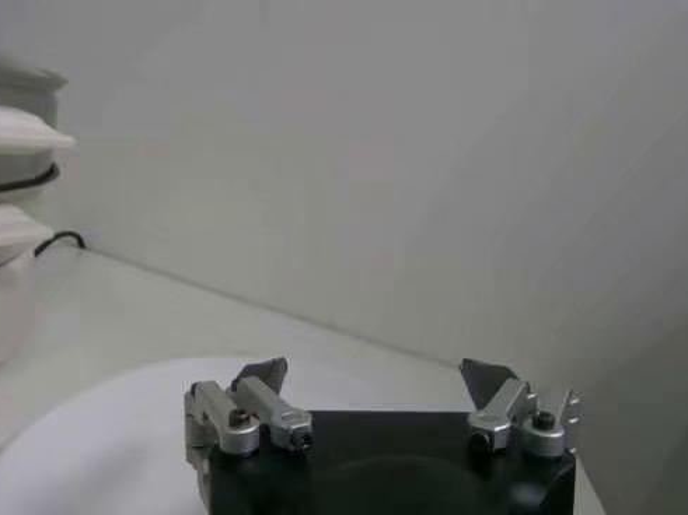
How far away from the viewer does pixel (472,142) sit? approx. 511 millimeters
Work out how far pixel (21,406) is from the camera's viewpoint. approx. 329 millimeters
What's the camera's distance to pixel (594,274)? approx. 521 millimeters
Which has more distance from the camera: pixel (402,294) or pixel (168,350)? pixel (402,294)
